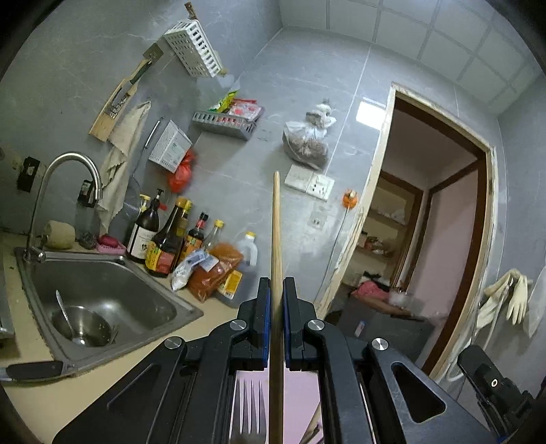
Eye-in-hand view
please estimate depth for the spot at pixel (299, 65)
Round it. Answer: Around 82 cm
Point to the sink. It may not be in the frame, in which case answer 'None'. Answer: (164, 290)
